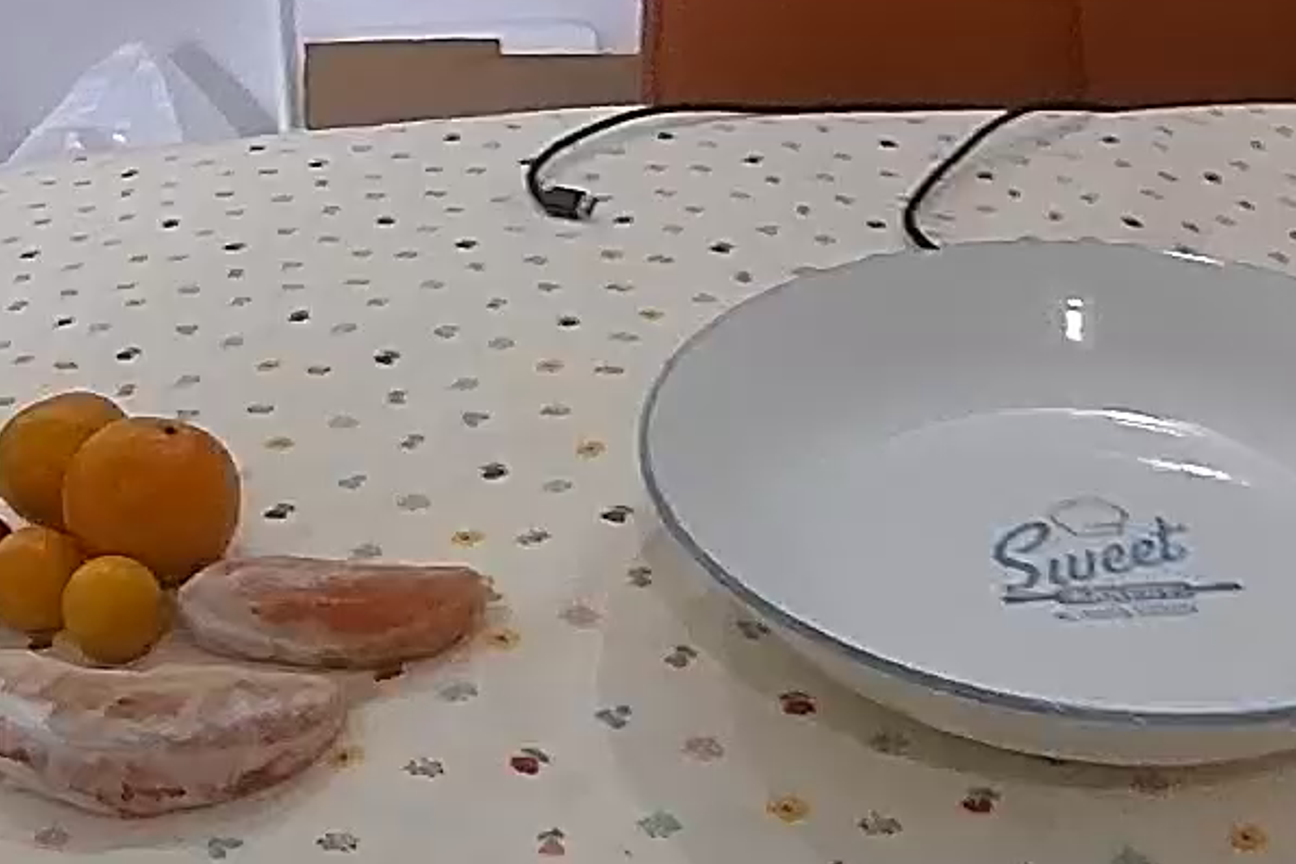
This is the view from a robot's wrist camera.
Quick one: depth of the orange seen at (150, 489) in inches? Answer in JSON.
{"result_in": 15.0}
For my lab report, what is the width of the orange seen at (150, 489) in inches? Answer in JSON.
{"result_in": 1.7}
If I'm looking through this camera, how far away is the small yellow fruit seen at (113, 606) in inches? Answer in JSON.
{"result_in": 14.3}
